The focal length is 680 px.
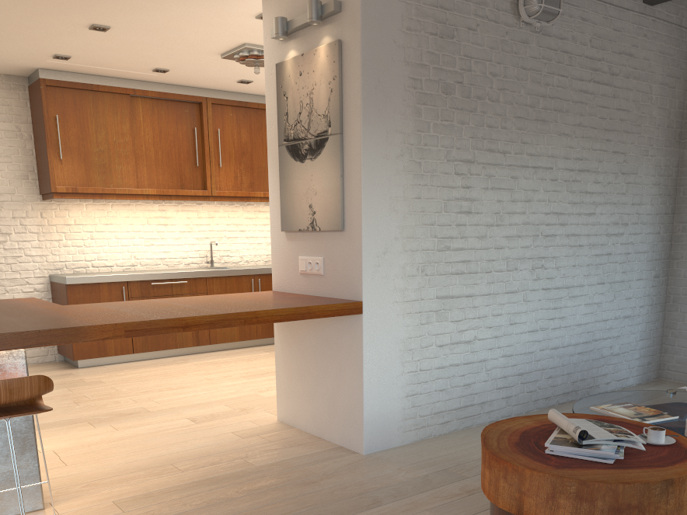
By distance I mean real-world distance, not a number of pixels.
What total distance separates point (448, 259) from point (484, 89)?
41.1 inches

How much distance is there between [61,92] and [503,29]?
4.32m

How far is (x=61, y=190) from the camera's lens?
6.75m

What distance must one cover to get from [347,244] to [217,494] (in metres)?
1.58

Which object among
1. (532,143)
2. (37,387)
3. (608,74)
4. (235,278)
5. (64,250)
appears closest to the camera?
(37,387)

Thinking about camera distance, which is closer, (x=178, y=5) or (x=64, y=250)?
(x=178, y=5)

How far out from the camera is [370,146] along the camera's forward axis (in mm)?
3877

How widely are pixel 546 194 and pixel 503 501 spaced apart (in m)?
2.79

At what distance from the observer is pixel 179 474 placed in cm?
361

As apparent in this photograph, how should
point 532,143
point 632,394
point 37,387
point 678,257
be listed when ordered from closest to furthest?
1. point 37,387
2. point 632,394
3. point 532,143
4. point 678,257

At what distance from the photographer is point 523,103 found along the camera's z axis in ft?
15.1

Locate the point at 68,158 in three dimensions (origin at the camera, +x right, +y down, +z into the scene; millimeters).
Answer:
(-2653, -925, 6832)

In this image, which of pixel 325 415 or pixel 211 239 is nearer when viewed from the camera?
pixel 325 415

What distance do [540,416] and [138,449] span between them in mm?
2448

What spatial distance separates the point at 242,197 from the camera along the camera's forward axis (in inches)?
313

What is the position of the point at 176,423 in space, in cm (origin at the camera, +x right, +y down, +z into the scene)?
(-118, 116, 465)

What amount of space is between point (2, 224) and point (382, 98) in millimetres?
4650

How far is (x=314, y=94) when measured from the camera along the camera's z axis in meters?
4.14

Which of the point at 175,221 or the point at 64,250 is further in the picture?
the point at 175,221

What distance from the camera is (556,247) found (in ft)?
16.1

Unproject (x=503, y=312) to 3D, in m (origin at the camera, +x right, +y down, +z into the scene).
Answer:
(1.08, 0.37, 4.59)

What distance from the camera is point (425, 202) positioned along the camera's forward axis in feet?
13.6

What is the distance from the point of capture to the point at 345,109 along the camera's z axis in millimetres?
3944
